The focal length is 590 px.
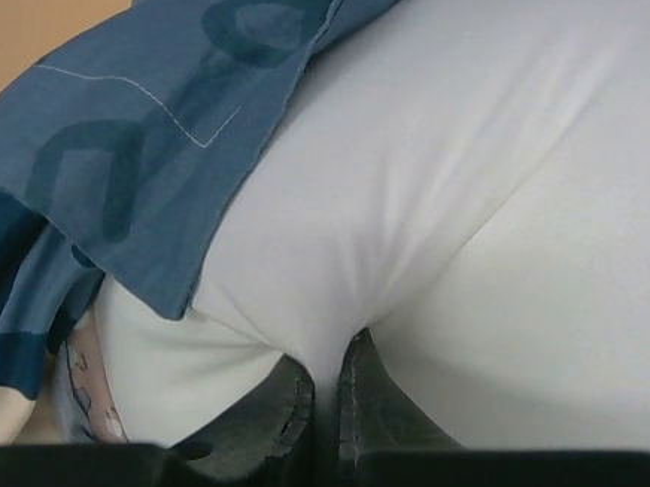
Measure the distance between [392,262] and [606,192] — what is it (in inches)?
2.27

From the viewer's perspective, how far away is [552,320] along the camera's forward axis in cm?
14.4

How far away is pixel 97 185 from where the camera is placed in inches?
6.88

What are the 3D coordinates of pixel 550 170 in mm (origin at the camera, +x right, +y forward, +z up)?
(59, 152, 19)

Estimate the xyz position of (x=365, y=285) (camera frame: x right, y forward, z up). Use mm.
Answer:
(10, 142, -10)

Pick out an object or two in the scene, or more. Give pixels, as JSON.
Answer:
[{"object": "pillowcase", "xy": [100, 154]}]

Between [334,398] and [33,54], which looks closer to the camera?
[334,398]

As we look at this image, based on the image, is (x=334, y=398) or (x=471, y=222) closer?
(x=334, y=398)

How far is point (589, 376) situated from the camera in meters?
0.142

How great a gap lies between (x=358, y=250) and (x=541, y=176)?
2.08 inches

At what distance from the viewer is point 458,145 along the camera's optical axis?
15.3cm

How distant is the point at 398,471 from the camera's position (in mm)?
33

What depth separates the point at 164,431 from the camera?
0.160 meters

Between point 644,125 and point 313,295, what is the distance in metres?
0.095

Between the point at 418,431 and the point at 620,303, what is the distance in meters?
0.087

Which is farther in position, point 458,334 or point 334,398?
point 458,334

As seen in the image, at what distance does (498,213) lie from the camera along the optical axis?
152 millimetres

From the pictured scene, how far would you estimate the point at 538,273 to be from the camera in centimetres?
14.6
